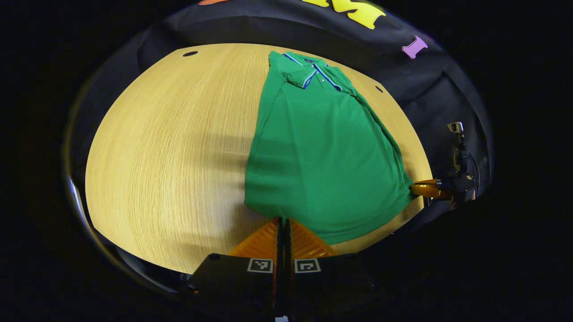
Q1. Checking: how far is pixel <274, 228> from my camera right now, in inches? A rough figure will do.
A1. That's 5 in.

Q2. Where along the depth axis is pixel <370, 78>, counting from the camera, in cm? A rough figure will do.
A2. It's 55 cm away.

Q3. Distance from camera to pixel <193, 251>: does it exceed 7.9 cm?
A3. yes

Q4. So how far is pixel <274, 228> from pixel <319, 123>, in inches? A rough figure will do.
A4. My estimate is 7 in.

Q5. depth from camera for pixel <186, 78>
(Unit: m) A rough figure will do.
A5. Depth: 0.19 m.

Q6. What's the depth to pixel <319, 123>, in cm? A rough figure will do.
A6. Depth: 23 cm.

